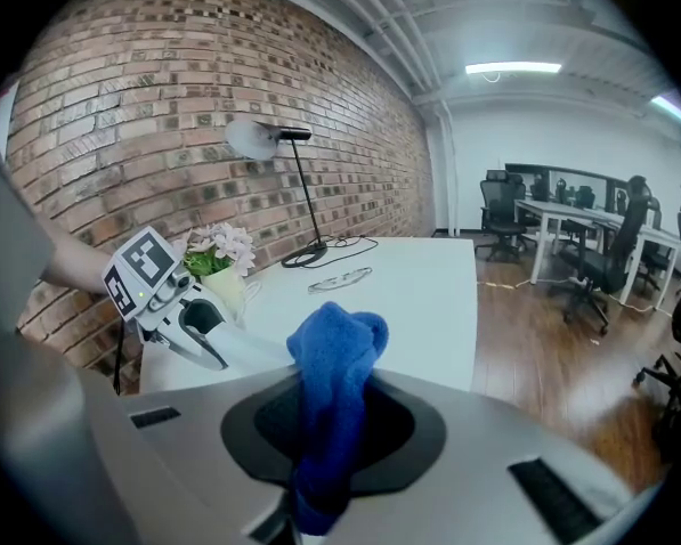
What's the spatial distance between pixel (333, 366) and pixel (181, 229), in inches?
21.4 in
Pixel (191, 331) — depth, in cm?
17.2 cm
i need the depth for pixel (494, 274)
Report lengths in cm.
156.3 cm
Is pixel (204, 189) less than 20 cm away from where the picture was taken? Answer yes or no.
no
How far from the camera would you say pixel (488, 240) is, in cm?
239.7 cm
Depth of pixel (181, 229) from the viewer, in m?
0.363 m
